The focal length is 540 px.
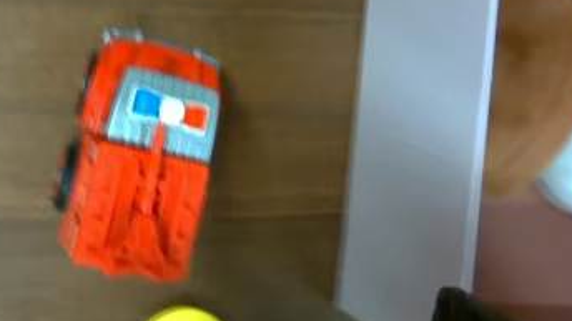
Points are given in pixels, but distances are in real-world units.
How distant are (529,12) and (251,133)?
0.445 ft

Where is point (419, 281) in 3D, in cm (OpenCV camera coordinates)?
(5.6, 5.2, 24.9)

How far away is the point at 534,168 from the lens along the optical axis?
261 mm

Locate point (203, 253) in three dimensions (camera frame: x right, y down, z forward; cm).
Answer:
(-4.3, 4.8, 27.8)

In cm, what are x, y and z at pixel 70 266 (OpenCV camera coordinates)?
(-10.4, 5.2, 25.1)

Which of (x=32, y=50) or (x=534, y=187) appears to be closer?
(x=32, y=50)

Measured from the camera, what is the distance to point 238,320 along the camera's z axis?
289mm

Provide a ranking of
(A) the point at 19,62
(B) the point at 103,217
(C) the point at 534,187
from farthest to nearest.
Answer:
(C) the point at 534,187, (A) the point at 19,62, (B) the point at 103,217

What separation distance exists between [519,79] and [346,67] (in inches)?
3.54

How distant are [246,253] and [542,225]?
0.629 feet

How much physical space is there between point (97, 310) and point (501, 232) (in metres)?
0.240

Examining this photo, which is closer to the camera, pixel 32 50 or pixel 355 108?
pixel 32 50

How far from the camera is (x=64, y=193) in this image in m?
0.220

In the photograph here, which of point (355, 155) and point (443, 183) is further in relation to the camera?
point (355, 155)

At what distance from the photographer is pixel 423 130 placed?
0.252 meters

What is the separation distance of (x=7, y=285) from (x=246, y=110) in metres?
0.145

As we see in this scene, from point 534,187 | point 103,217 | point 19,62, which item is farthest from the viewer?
point 534,187

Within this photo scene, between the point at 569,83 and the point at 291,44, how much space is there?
125 millimetres

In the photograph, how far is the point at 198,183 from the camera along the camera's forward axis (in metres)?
0.206

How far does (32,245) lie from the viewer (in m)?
0.243

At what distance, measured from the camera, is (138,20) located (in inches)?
10.03

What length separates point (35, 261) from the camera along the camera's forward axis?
0.244 m

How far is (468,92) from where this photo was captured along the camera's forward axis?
0.751ft
